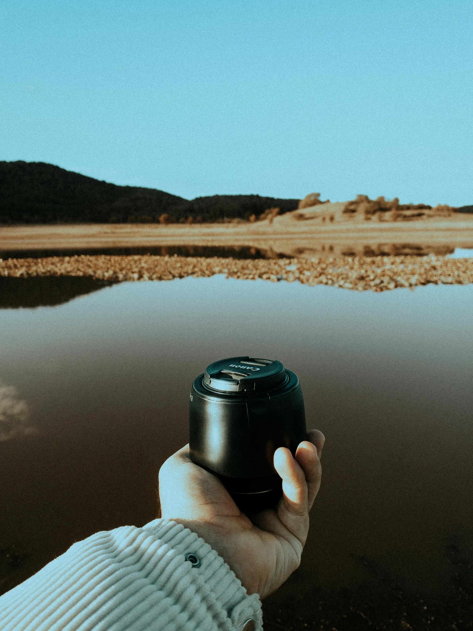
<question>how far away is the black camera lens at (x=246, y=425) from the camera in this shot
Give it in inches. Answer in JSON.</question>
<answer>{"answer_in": 11.0}</answer>
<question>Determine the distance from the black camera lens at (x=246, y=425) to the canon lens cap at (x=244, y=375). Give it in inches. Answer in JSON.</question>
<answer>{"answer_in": 1.2}</answer>
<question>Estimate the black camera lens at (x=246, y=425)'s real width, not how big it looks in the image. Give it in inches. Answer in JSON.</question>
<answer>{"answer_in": 2.8}</answer>
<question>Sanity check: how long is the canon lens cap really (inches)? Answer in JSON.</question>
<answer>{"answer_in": 2.0}</answer>
